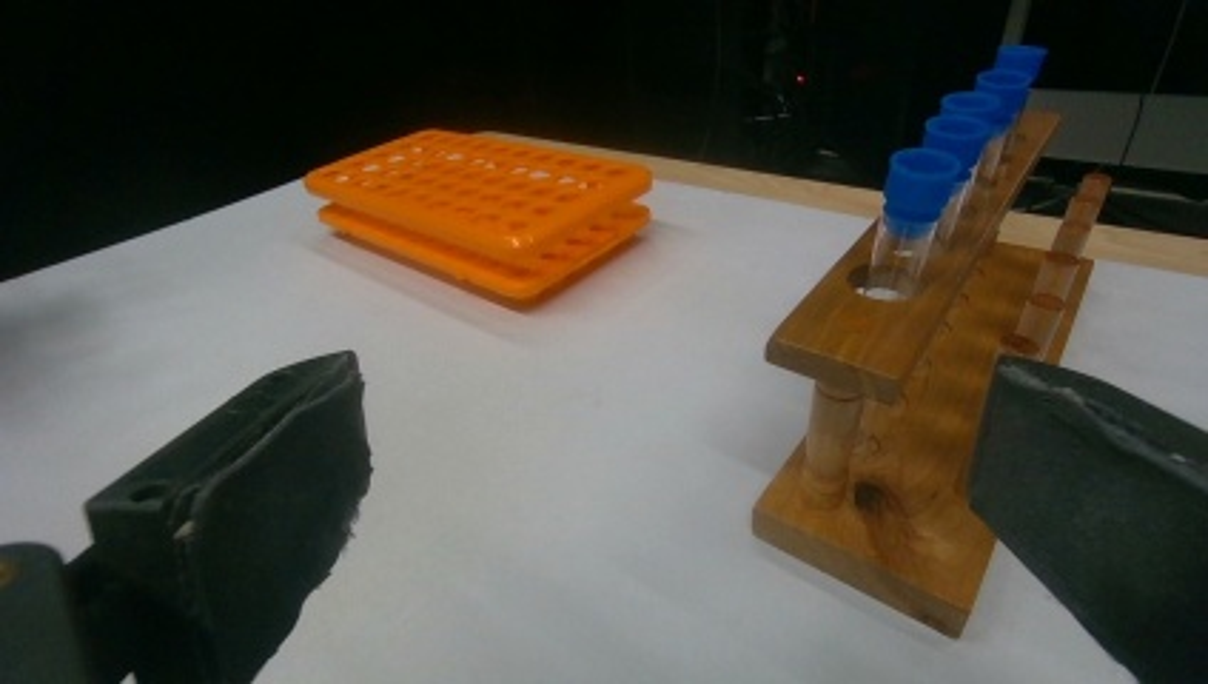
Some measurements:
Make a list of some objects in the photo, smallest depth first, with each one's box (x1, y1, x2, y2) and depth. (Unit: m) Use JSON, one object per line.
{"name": "test tube with blue cap", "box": [860, 148, 960, 299], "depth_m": 0.153}
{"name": "test tube with blue cap", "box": [923, 114, 991, 245], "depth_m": 0.170}
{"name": "test tube with blue cap", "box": [940, 91, 1003, 180], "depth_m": 0.191}
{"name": "test tube with blue cap", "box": [974, 68, 1031, 182], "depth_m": 0.204}
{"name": "wooden test tube rack", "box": [752, 111, 1057, 638], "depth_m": 0.206}
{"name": "test tube with blue cap", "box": [994, 46, 1048, 83], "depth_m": 0.233}

